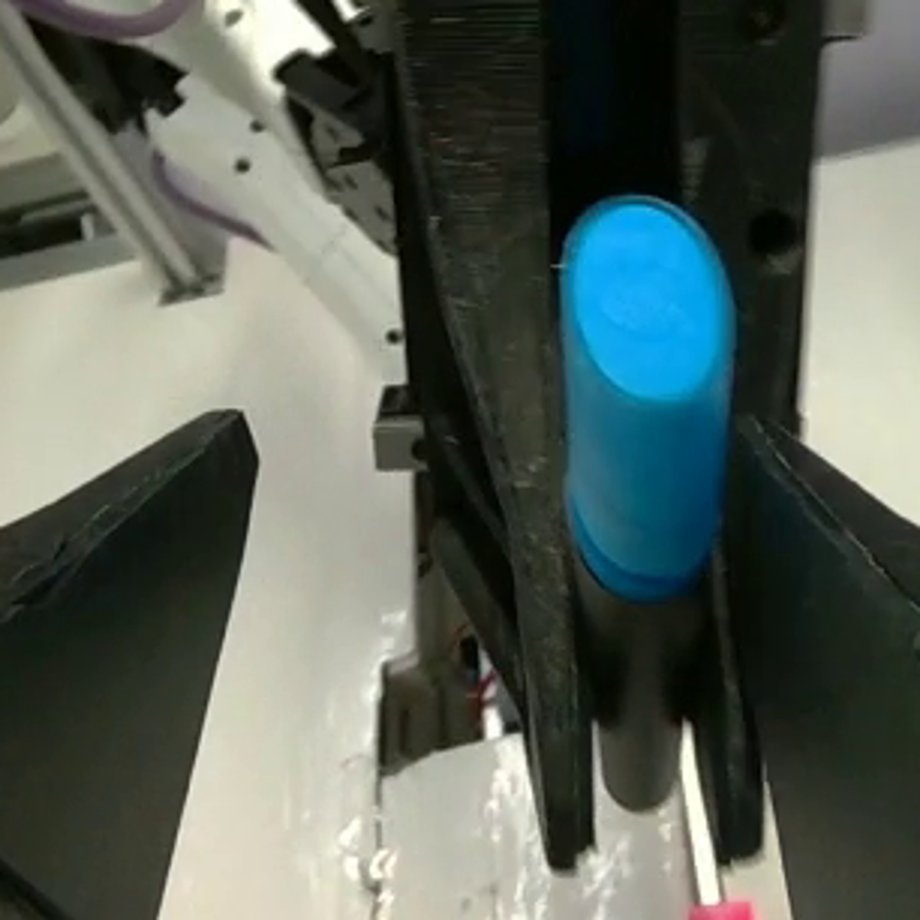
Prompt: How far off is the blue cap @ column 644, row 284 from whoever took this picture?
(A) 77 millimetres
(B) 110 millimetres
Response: B

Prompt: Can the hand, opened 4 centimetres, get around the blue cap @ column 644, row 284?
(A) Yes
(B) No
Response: A

